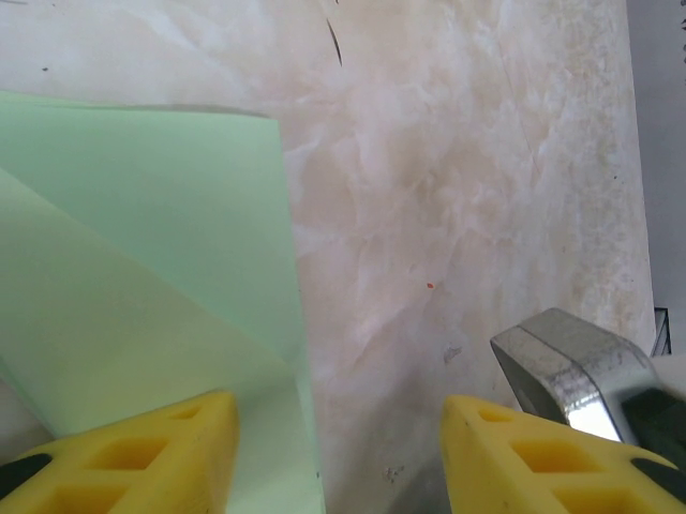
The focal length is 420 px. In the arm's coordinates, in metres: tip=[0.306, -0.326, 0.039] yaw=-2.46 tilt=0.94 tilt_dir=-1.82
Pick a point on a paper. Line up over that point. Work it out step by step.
Paper: at (148, 284)
Spot straight below the gripper: (279, 396)
Gap right in the image ≈ -0.035 m
Gap up in the image ≈ 0.028 m
Image right, in the arm's axes = (cos(yaw), sin(yaw)) = (cos(-2.46), sin(-2.46)) = (-0.777, -0.630)
Image up, in the arm's axes = (-sin(yaw), cos(yaw)) = (0.630, -0.777)
Move = gap right · image right + gap up · image up = -0.035 · (-0.777, -0.630) + 0.028 · (0.630, -0.777) = (0.045, 0.000) m
New position = tip + move = (0.306, -0.326) + (0.045, 0.000) = (0.351, -0.326) m
Distance to move = √(0.045² + 0.000²) = 0.045 m
Lined up before moving (within 0.02 m)? 0.045 ≥ 0.02, so no
